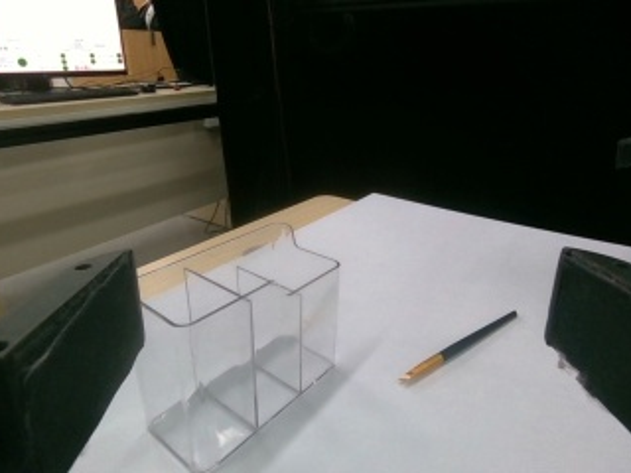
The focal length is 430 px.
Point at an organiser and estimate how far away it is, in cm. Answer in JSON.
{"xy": [239, 302], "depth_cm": 21.8}
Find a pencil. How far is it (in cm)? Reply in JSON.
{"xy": [456, 349], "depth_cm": 32.9}
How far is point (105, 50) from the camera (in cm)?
165.0
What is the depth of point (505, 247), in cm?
50.6
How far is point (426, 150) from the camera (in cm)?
131.6
